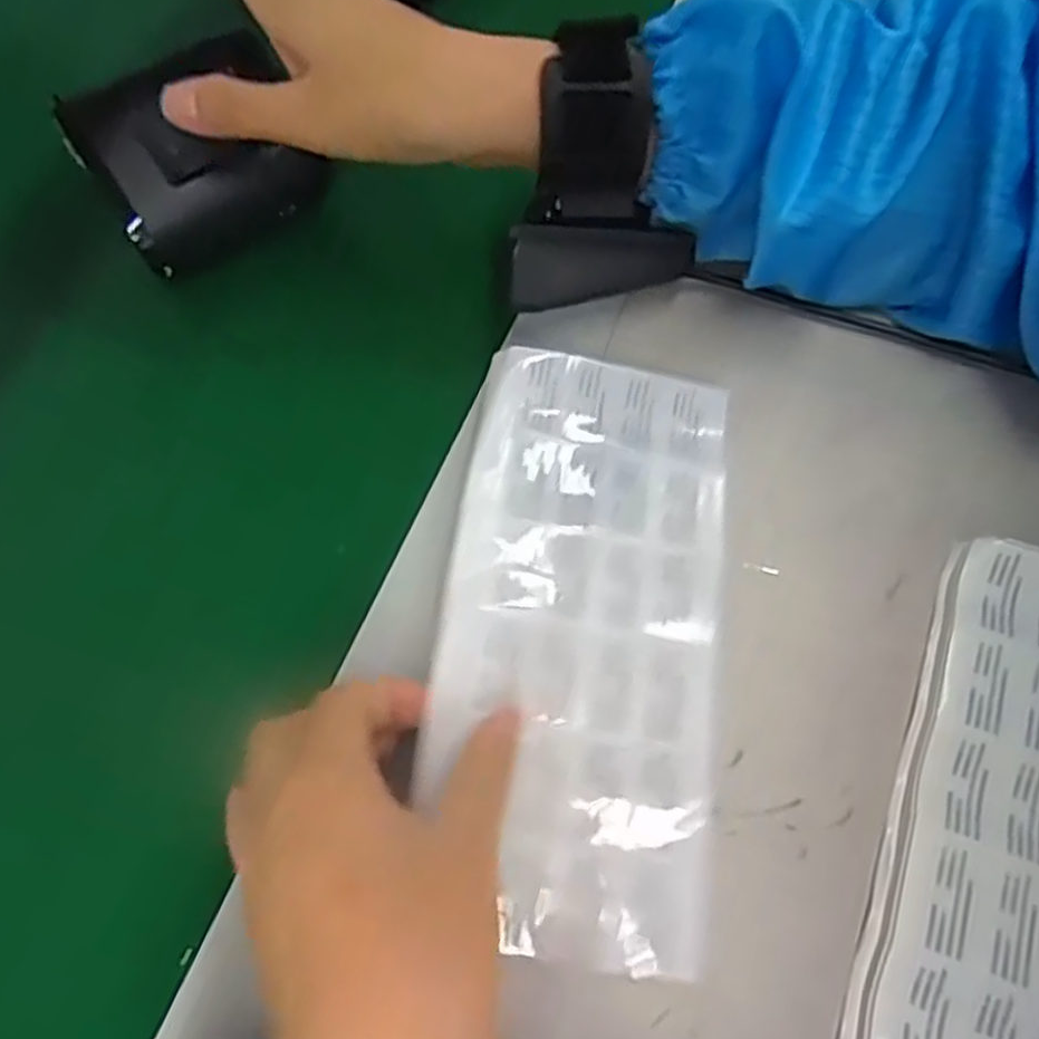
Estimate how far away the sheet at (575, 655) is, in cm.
26.3
